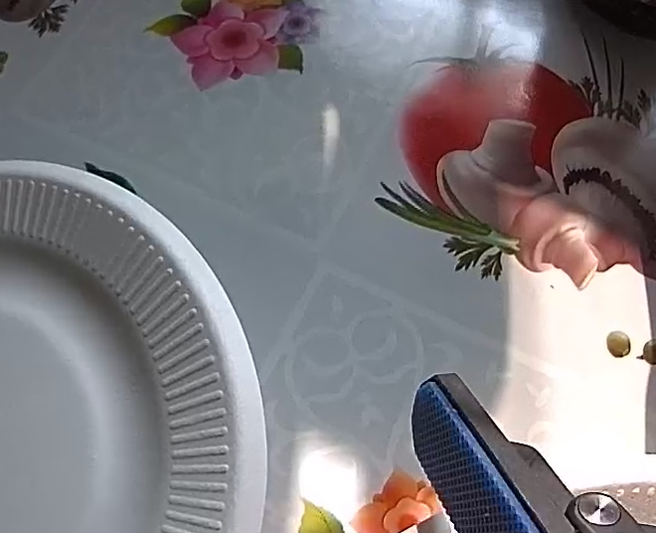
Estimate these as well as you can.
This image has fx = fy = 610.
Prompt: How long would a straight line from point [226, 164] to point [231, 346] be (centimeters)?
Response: 6.3

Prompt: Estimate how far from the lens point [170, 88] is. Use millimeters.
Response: 188

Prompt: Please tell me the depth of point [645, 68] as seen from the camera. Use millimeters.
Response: 187

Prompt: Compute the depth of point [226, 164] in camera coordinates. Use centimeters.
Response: 17.8

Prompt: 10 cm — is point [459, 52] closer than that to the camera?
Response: No

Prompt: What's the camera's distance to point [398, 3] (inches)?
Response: 7.9

